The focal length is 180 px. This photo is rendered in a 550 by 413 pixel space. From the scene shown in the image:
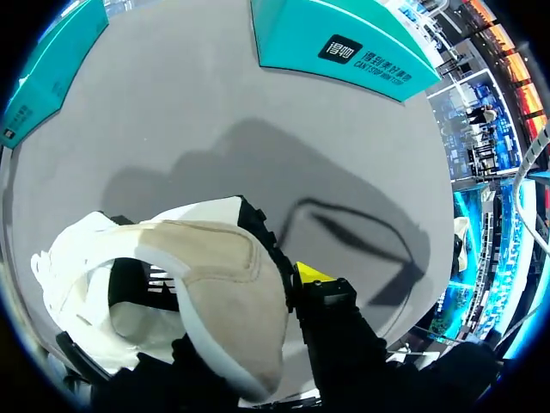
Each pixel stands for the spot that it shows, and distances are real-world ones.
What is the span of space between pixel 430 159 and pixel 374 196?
28.2 centimetres

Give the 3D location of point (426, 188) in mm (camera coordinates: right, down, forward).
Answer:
(357, -23, 334)

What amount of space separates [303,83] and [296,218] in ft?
0.697

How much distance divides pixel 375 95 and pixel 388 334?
53.1 centimetres

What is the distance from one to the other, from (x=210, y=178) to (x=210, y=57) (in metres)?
0.202

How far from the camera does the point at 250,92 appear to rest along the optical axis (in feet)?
0.734

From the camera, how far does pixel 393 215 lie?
0.283m

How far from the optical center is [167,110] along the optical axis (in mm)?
187

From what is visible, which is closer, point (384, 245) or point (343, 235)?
point (343, 235)

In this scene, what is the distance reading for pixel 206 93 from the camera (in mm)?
205

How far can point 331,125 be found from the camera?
0.258 m

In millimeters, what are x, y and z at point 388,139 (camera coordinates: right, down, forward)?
(214, -114, 298)

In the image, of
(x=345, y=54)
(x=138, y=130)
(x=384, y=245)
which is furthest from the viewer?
(x=384, y=245)

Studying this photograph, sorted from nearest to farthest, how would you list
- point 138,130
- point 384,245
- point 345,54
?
point 138,130
point 345,54
point 384,245

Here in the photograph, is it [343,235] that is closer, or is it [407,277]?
[343,235]

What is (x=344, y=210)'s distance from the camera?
0.820 feet

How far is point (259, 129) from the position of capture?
0.223m

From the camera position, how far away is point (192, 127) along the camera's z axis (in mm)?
197

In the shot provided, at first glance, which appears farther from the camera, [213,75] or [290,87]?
[290,87]

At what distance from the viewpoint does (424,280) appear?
0.317 metres

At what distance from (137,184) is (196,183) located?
0.078 metres

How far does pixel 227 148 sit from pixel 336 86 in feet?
0.744

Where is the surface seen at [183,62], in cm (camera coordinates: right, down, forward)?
(-14.8, -21.1, 19.5)
